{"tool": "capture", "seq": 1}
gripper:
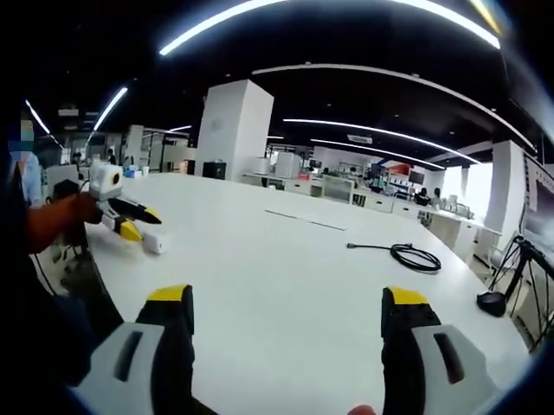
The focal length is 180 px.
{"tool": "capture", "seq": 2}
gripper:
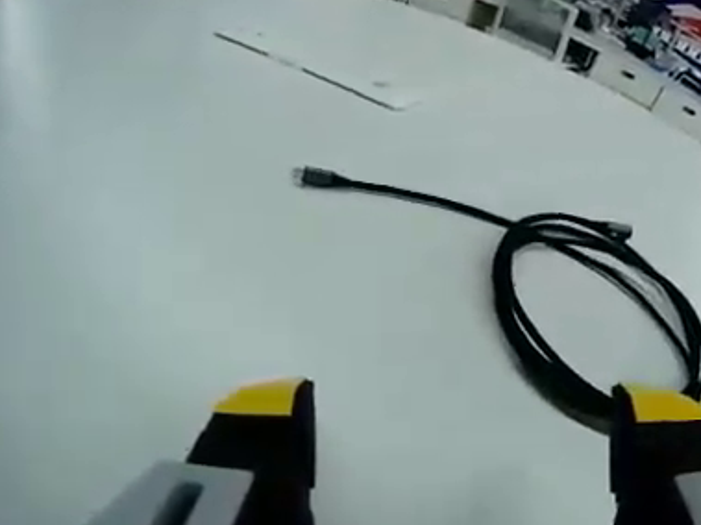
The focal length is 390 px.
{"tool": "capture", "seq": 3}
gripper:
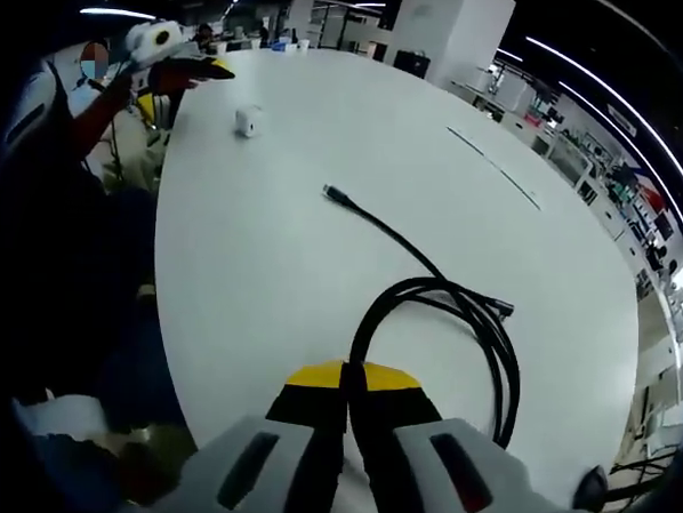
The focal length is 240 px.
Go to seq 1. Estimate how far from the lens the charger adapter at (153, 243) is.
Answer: 24.9 cm
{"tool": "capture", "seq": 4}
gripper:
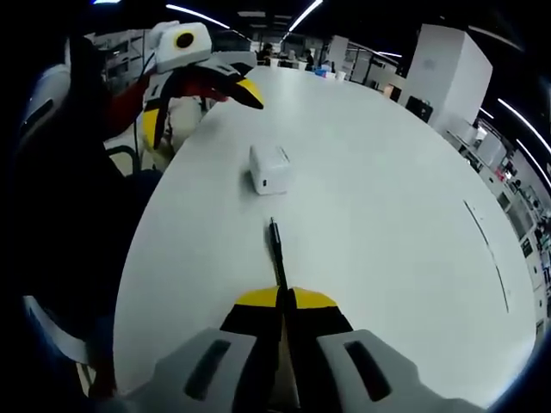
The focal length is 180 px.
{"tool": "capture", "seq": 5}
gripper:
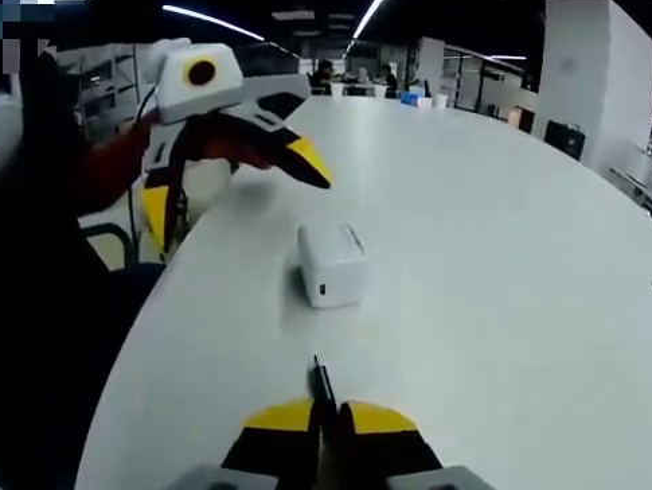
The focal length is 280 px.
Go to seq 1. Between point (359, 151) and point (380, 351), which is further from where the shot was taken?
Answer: point (359, 151)
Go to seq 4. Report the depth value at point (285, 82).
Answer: 67.2 cm
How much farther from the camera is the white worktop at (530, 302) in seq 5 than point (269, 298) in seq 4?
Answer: 7.9 cm
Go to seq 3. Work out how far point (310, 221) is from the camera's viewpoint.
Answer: 21.1 cm
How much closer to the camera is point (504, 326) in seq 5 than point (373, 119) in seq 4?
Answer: 32.6 cm
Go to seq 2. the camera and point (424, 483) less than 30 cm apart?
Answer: yes
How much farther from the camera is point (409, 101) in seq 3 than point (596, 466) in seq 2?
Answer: 44.9 cm
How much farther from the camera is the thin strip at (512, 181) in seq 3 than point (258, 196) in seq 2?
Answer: 16.0 cm
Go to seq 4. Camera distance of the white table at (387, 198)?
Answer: 21.6 cm
